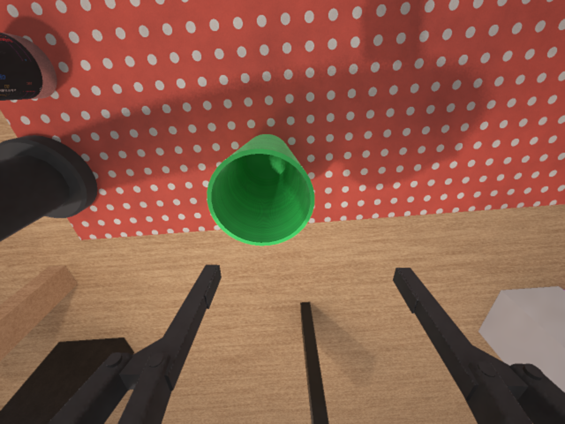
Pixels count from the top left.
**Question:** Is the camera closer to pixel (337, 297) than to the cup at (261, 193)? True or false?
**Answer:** False.

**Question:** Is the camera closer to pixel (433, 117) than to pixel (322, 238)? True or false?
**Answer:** True.

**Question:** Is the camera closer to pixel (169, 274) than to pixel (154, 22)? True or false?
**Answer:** False.

